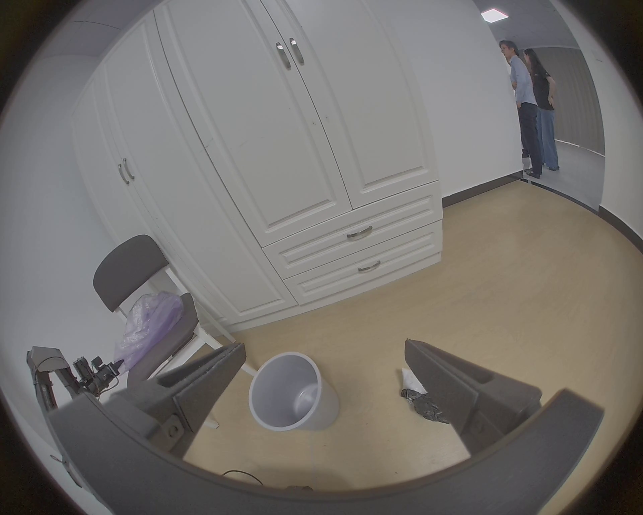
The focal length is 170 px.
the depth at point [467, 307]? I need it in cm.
~58.1 cm

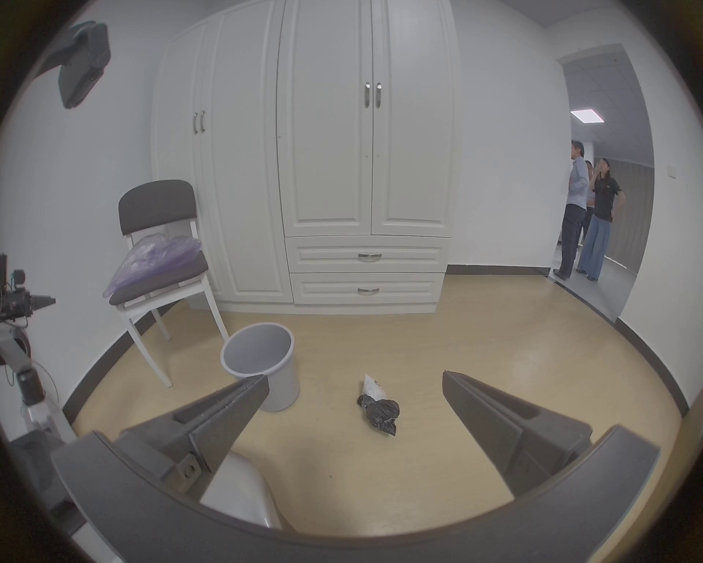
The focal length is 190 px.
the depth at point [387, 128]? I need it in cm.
~63.3 cm

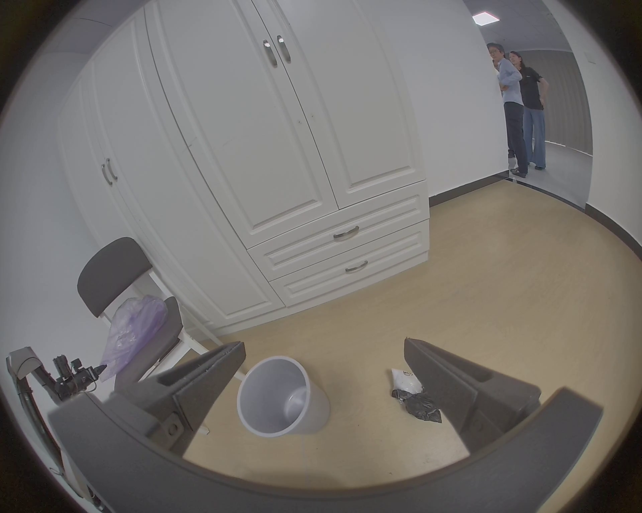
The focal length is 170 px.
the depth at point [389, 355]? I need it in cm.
~56.9 cm

